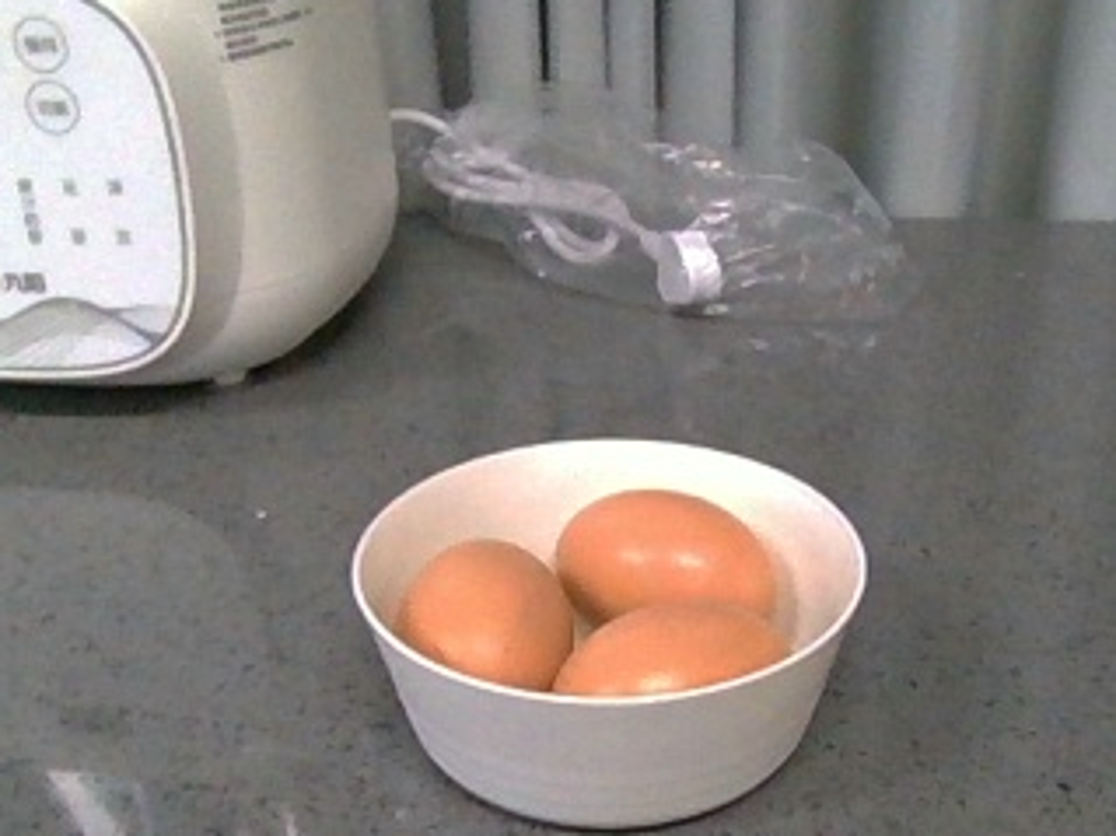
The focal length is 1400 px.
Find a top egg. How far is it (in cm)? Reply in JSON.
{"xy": [634, 550], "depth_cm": 34.4}
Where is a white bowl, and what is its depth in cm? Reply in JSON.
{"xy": [558, 760], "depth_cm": 29.0}
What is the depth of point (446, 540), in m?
0.35
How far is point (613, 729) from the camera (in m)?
0.28
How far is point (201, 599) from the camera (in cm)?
39.5
